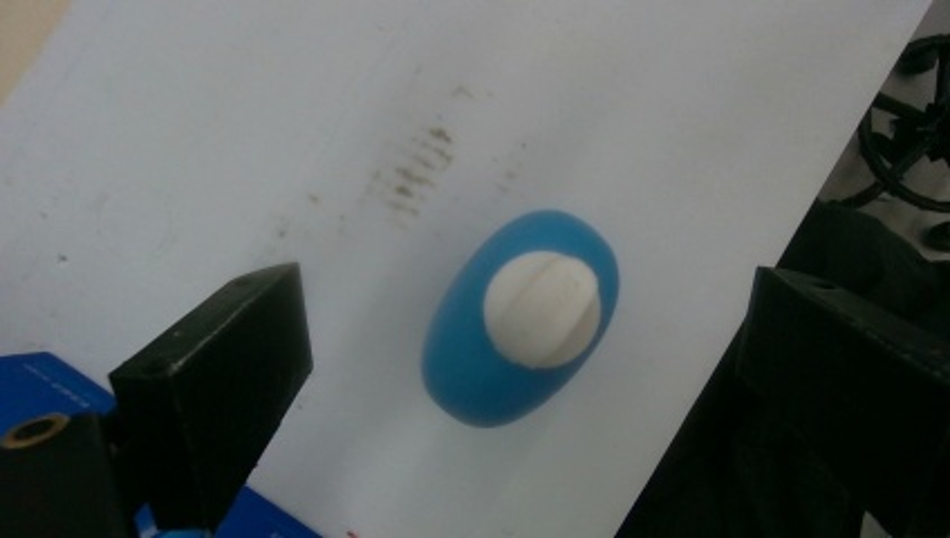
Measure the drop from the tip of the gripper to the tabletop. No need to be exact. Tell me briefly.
The tool tip's height over the tabletop is 21 centimeters.
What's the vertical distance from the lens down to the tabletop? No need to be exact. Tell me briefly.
The lens's height over the tabletop is 32 centimeters.
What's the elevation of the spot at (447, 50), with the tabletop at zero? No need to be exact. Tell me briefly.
Relative to the tabletop, the height of the spot at (447, 50) is 0 centimeters.
